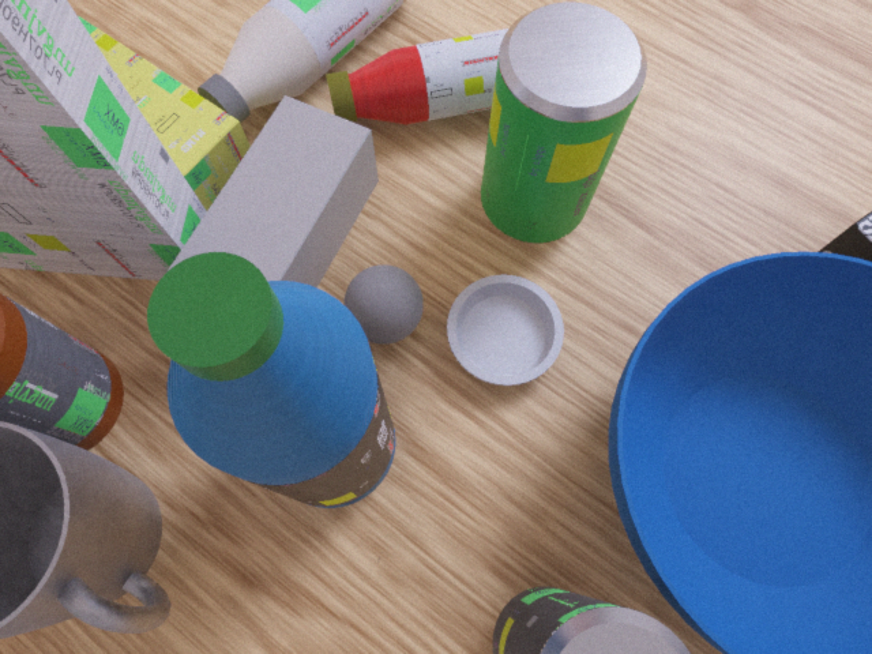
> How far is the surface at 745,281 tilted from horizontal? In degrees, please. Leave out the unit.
78
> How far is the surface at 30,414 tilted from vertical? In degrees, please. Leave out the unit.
0
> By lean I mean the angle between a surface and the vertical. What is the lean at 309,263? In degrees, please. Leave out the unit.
0
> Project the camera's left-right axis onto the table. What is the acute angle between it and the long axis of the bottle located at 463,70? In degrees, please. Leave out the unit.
13
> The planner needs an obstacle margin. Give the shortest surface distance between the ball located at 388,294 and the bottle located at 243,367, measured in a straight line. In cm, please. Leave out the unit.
2.1
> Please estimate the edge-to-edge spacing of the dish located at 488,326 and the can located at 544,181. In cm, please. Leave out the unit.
2.8
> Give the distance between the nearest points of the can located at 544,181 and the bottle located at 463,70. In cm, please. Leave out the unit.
2.7
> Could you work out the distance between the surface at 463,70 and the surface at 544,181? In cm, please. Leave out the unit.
10.6
